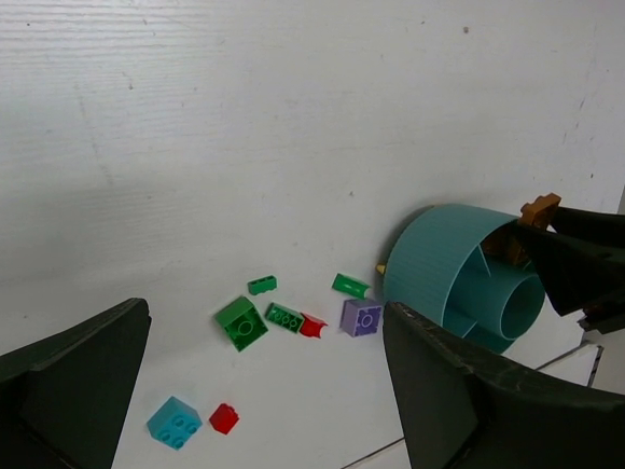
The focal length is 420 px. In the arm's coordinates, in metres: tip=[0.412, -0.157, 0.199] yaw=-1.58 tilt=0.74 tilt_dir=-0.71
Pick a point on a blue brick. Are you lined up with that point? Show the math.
Blue brick: pixel (175, 421)
Spot straight below the gripper: (140, 211)
Offset right in the image ≈ 0.005 m
Offset up in the image ≈ -0.174 m
Image right, in the arm's axes = (cos(yaw), sin(yaw)) = (cos(-1.58), sin(-1.58)) = (-0.009, -1.000)
Image up, in the arm's axes = (-sin(yaw), cos(yaw)) = (1.000, -0.009)
Move = offset right × image right + offset up × image up = 0.005 × (-0.009, -1.000) + (-0.174) × (1.000, -0.009) = (-0.174, -0.003) m
New position = tip + move = (0.412, -0.157) + (-0.174, -0.003) = (0.238, -0.160) m
Length of the move = √((-0.174)² + (-0.003)²) = 0.174 m
Lined up (within 0.02 m)? 0.174 ≥ 0.02, so no
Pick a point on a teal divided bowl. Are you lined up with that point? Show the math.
Teal divided bowl: pixel (486, 301)
Spot straight below the gripper: (140, 211)
Offset right in the image ≈ 0.261 m
Offset up in the image ≈ -0.089 m
Image right, in the arm's axes = (cos(yaw), sin(yaw)) = (cos(-1.58), sin(-1.58)) = (-0.009, -1.000)
Image up, in the arm's axes = (-sin(yaw), cos(yaw)) = (1.000, -0.009)
Move = offset right × image right + offset up × image up = 0.261 × (-0.009, -1.000) + (-0.089) × (1.000, -0.009) = (-0.091, -0.260) m
New position = tip + move = (0.412, -0.157) + (-0.091, -0.260) = (0.321, -0.417) m
Length of the move = √((-0.091)² + (-0.260)²) = 0.275 m
Lined up (within 0.02 m)? 0.275 ≥ 0.02, so no
